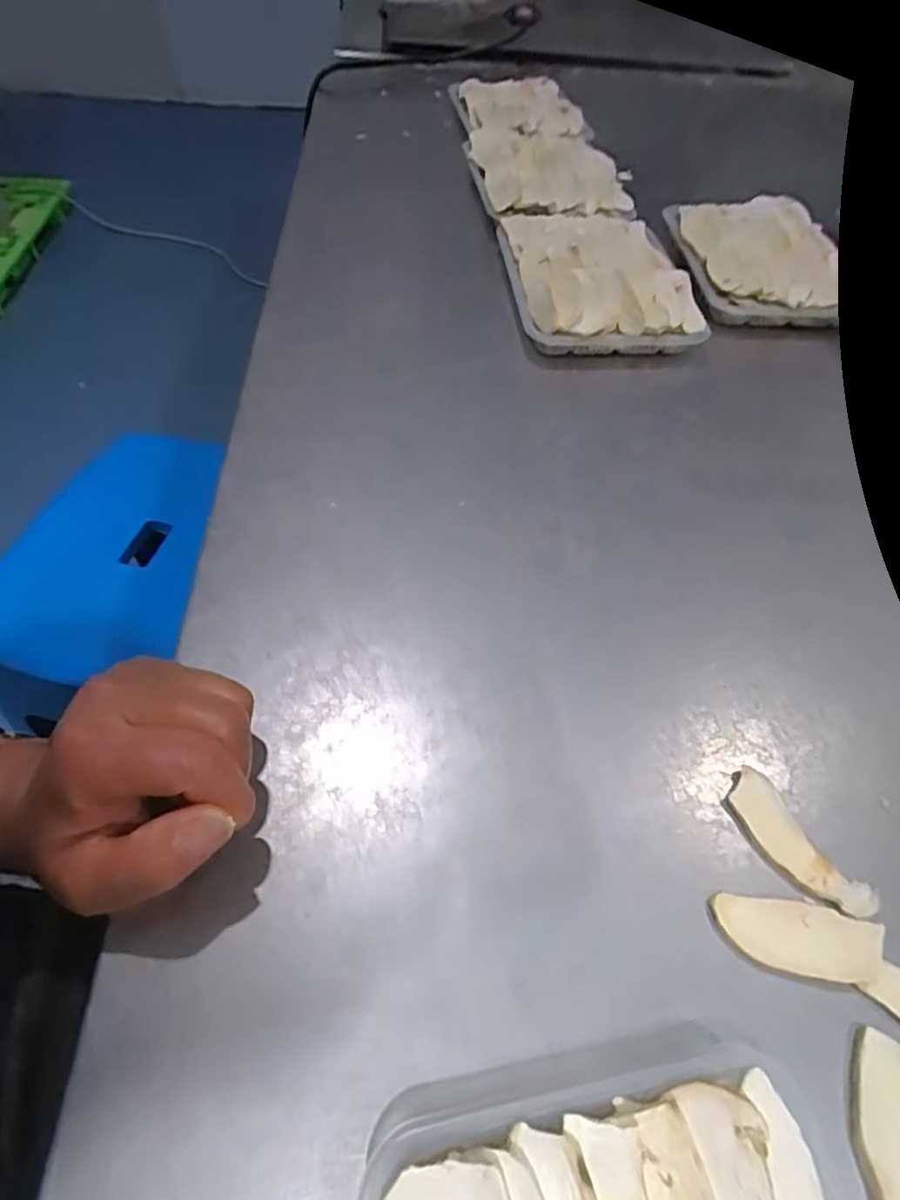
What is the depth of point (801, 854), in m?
0.248
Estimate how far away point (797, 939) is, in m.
0.228
